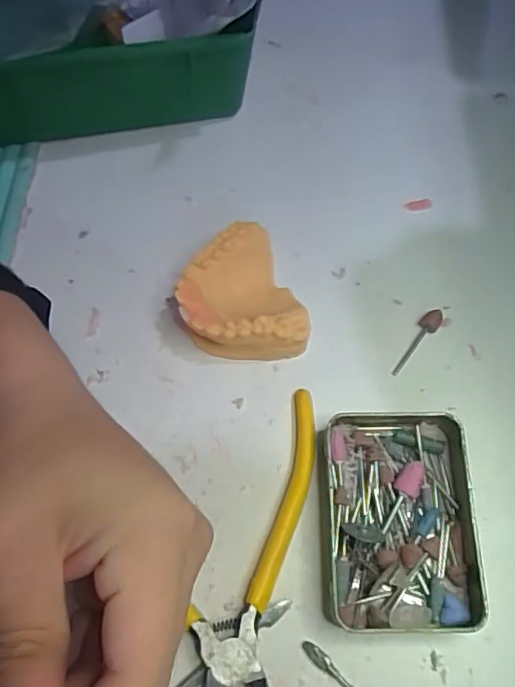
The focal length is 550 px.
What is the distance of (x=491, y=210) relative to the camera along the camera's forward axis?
1.121 ft

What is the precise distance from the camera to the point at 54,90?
31.5 cm

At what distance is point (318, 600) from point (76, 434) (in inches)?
5.58

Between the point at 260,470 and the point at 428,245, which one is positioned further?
the point at 428,245

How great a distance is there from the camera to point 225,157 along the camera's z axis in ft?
1.159

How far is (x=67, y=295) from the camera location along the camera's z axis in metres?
0.311

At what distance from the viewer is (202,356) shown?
0.975 feet

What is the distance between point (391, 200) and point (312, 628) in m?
0.241

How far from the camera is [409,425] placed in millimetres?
271

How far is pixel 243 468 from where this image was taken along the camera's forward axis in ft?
0.895

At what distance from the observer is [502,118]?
1.214 feet

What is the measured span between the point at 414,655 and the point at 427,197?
253 mm

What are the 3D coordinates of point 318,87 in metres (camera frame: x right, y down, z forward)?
(0.041, -0.171, 0.375)

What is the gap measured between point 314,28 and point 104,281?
0.240 meters

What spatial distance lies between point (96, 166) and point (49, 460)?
23.7 centimetres

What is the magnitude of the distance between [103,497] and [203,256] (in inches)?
6.07

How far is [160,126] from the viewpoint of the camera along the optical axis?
36.0 centimetres

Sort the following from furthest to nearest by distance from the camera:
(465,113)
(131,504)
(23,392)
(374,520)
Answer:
(465,113)
(374,520)
(23,392)
(131,504)

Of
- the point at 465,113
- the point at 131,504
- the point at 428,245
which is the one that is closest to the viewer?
the point at 131,504

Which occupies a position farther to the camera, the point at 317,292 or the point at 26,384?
the point at 317,292

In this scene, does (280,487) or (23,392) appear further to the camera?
(280,487)

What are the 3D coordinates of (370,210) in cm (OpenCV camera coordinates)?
(6.9, -8.0, 33.5)

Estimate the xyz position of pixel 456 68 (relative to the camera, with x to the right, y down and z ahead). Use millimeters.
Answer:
(139, -191, 386)
